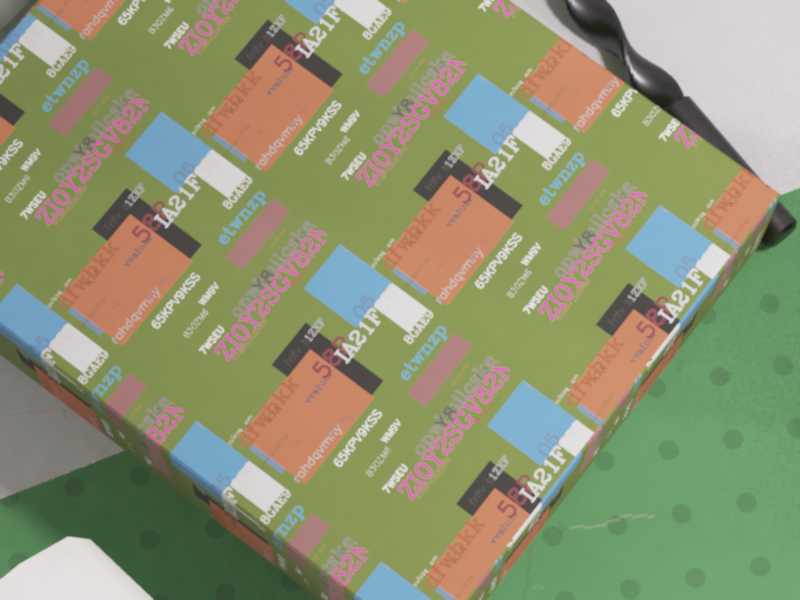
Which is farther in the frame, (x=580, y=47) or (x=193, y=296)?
(x=580, y=47)

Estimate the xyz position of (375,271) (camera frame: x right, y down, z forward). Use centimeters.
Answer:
(-0.7, -0.8, 82.2)

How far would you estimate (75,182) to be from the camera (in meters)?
0.828

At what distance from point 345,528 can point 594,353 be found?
0.088 meters

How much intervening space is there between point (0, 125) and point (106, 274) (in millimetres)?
56

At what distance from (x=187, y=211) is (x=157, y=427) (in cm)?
6.5

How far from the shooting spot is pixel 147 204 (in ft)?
2.712

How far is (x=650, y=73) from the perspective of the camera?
0.888 m

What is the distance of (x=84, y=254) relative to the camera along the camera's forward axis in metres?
0.822

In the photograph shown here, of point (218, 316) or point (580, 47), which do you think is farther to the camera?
point (580, 47)

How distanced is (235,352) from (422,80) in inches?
3.89

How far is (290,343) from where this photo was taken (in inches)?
32.11

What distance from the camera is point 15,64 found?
83.8 cm

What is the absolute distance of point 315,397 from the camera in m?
0.811

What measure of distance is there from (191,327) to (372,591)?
0.304 ft

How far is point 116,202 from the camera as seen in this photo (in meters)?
0.827

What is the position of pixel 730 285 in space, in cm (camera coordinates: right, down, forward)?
(10.2, -0.4, 88.0)

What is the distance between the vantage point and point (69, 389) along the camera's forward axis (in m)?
0.832

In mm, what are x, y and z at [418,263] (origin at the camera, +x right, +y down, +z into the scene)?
(5, -11, 822)

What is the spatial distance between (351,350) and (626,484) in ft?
0.340
